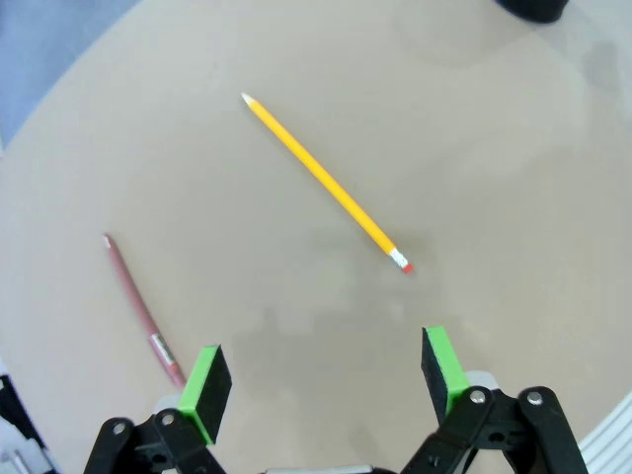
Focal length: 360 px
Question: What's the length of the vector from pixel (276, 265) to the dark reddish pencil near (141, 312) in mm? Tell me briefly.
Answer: ~122 mm

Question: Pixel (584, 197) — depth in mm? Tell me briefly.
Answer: Depth: 222 mm.

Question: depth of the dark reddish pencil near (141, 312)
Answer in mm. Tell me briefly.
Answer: About 265 mm.

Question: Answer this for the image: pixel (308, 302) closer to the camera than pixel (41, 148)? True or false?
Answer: True

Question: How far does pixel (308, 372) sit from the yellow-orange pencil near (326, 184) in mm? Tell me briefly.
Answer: I get 134 mm.

